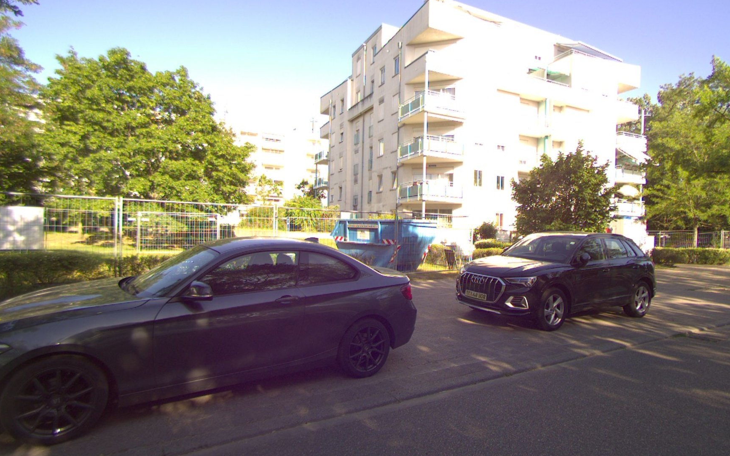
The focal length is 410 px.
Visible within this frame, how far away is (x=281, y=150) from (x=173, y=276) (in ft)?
254

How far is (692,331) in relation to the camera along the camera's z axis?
22.5 ft

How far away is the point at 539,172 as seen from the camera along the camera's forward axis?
18578 mm

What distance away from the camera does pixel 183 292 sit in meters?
3.60

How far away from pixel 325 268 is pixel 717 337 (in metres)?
6.32

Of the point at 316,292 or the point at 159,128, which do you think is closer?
the point at 316,292

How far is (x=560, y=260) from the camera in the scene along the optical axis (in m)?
7.02

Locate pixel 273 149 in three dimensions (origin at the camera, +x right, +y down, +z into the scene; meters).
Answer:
(-16.98, -14.03, 77.78)

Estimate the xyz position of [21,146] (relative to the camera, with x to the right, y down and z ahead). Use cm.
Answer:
(-1839, -420, 2280)

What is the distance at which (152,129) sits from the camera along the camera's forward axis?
21716 millimetres

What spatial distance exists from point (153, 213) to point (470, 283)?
747 inches

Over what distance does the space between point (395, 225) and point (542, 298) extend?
7056 millimetres

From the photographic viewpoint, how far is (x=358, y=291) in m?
4.43

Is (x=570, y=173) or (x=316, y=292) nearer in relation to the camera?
(x=316, y=292)

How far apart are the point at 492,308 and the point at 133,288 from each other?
5203 millimetres

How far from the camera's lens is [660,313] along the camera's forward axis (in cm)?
805

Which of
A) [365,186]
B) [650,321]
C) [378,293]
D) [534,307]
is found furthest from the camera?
[365,186]

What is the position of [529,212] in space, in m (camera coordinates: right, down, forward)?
(7.54, -0.71, 18.86)

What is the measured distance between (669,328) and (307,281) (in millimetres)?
6453

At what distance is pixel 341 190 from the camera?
4013 cm

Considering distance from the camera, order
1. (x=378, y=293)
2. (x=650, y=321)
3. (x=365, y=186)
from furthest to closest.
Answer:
(x=365, y=186)
(x=650, y=321)
(x=378, y=293)

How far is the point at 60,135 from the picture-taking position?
2187cm

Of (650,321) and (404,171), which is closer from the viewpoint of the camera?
(650,321)
